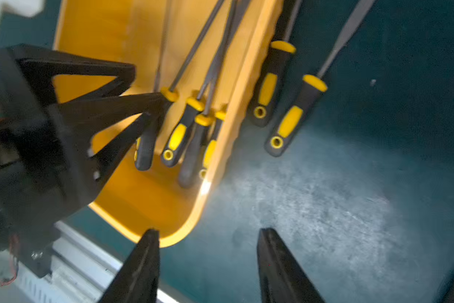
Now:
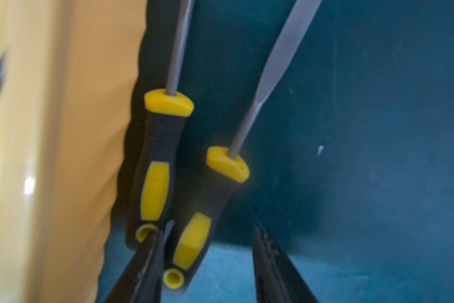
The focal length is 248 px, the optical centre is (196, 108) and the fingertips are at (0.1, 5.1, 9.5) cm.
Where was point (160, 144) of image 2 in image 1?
[274, 66]
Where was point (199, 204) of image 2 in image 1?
[296, 101]
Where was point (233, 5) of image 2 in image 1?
[324, 1]
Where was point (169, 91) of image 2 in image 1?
[283, 40]
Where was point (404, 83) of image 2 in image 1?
[430, 44]
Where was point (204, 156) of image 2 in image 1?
[300, 79]
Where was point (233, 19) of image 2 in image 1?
[324, 7]
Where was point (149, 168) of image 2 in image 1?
[266, 75]
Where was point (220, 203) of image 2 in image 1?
[308, 103]
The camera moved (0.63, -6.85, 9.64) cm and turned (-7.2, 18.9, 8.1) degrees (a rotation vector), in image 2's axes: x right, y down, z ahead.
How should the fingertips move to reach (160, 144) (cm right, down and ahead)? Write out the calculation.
Same point in image 1: (274, 66)
Lens distortion: small
Corrected for the turn = (274, 66) rotated by (7.2, -18.9, -8.1) degrees = (182, 31)
Parallax in y = 31 − 144 = -113 px
Pixels from centre = 31 − 108 = -77 px
Depth = (focal length × move down − pixels from centre × move ahead) ÷ parallax = (248 × (-6.85) − (-77) × 9.64) ÷ (-113) = (-1698.8 − (-742.28)) ÷ (-113) = -956.52 ÷ (-113) = 8.5 cm
Right of the camera = (x − centre x) × depth ÷ focal length = (160 − 196) × 8.5 ÷ 248 = -1.2 cm
Down from the camera = (y − centre y) × depth ÷ focal length = (144 − 108) × 8.5 ÷ 248 = 1.2 cm
From the fingertips = (right, down, depth) − fingertips = (-1.2, 1.2, 8.5) − (0.1, 5.1, 9.5) = (-1.3, -3.9, -1.0) cm
Would closing now pinch that exact spot? no
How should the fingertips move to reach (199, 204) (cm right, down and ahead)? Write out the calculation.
Same point in image 1: (296, 101)
Lens distortion: small
Corrected for the turn = (296, 101) rotated by (7.2, -18.9, -8.1) degrees = (206, 63)
Parallax in y = 63 − 204 = -141 px
Pixels from centre = 63 − 108 = -45 px
Depth = (focal length × move down − pixels from centre × move ahead) ÷ parallax = (248 × (-6.85) − (-45) × 9.64) ÷ (-141) = (-1698.8 − (-433.8)) ÷ (-141) = -1265 ÷ (-141) = 9.0 cm
Right of the camera ≈ 0.1 cm
Down from the camera ≈ 3.2 cm
From the fingertips = (right, down, depth) − fingertips = (0.1, 3.2, 9.0) − (0.1, 5.1, 9.5) = (0.0, -1.9, -0.5) cm
Would closing now pinch that exact spot? no
